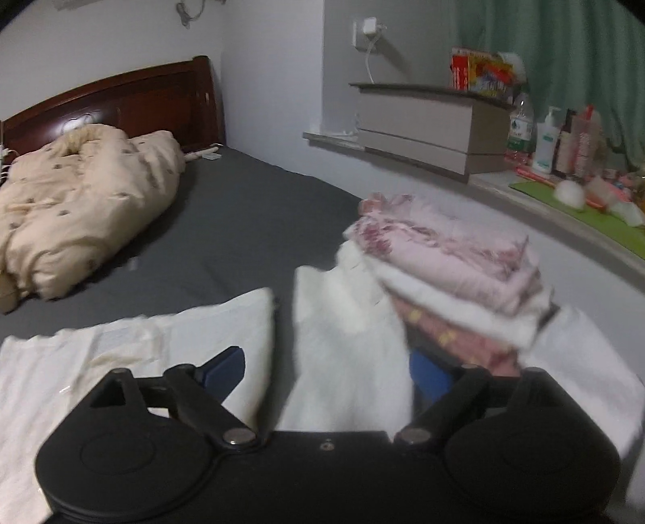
closer to viewer pixel (x=429, y=118) vs pixel (x=377, y=271) - pixel (x=377, y=271)
3D dist pixel (x=125, y=98) to pixel (x=282, y=172) - 118.0 cm
closer to camera (pixel (x=384, y=114) vs pixel (x=282, y=172)) - pixel (x=384, y=114)
depth gap pixel (x=125, y=98) vs pixel (x=569, y=219) - 82.7 cm
viewer distance to pixel (x=395, y=239) - 34.2 cm
